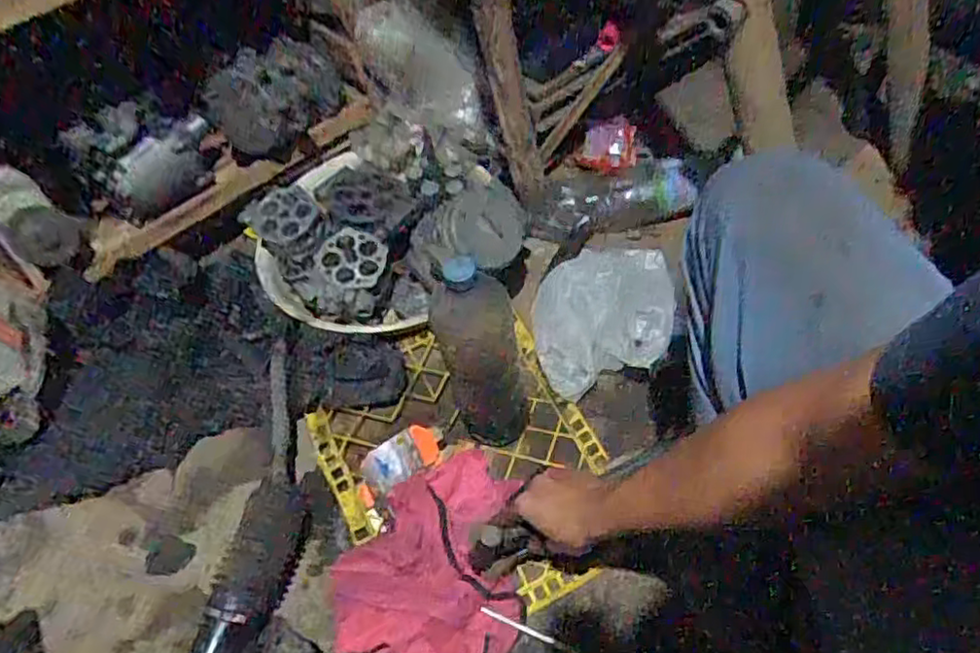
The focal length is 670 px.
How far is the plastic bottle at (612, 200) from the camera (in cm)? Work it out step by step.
Endpoints: (527, 215), (697, 185)
Real size ≈ 27.2 cm
Size in pixels = √((697 - 527)² + (215 - 185)²) = 173 px
Depth = focal length · real size / size in pixels = 670 · 27.2 / 173 = 105.3 cm
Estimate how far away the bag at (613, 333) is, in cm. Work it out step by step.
Endpoints: (583, 248), (583, 396)
Real size ≈ 20.7 cm
Size in pixels = 396 - 248 = 148 px
Depth = focal length · real size / size in pixels = 670 · 20.7 / 148 = 93.7 cm
